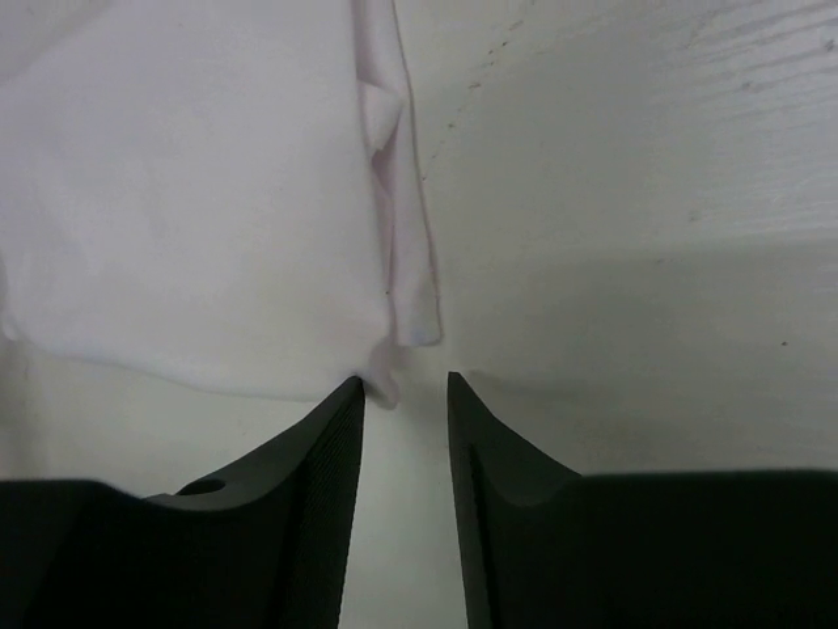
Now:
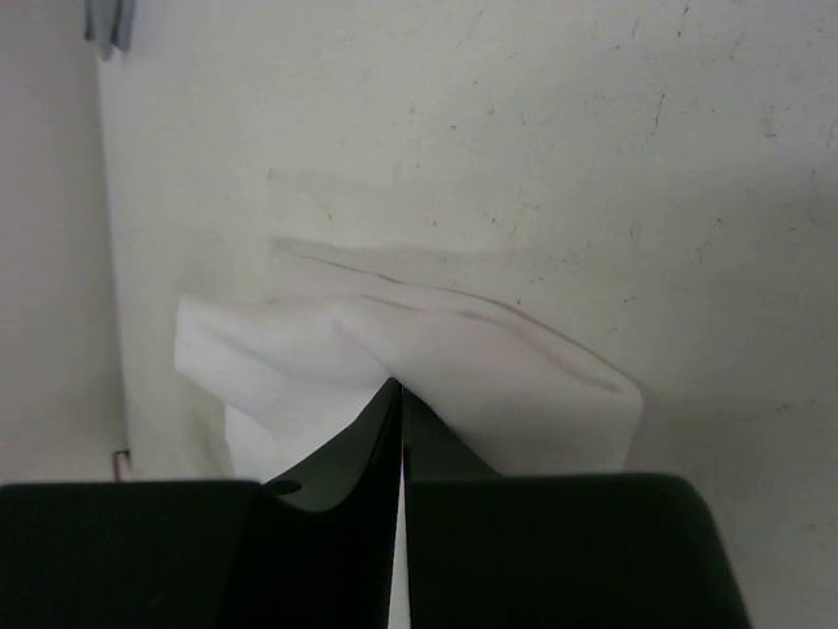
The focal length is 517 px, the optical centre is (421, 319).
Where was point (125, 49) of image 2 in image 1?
out of view
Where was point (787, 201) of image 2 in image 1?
out of view
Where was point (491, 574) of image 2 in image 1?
on the gripper
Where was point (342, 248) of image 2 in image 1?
[41, 24]
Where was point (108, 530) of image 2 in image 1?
on the gripper
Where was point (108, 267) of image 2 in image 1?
out of view
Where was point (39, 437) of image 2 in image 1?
out of view
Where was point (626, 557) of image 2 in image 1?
on the gripper
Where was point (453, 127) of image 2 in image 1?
out of view
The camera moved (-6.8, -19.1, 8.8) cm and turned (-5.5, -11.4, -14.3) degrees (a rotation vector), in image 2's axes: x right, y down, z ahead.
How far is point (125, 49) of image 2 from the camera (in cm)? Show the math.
In image 1: out of view, so can't triangulate
Depth ~ 39.5 cm
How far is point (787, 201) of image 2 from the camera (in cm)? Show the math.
In image 1: out of view, so can't triangulate
Depth ~ 8.4 cm
